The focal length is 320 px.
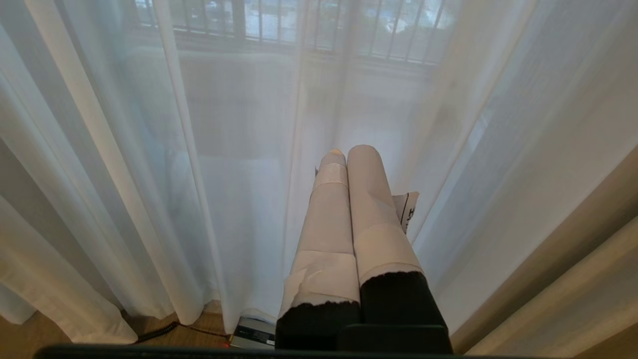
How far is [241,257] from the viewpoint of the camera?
0.86 m

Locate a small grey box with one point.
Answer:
(254, 333)

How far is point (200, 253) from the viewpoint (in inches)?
36.07

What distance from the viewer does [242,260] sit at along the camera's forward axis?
34.15 inches
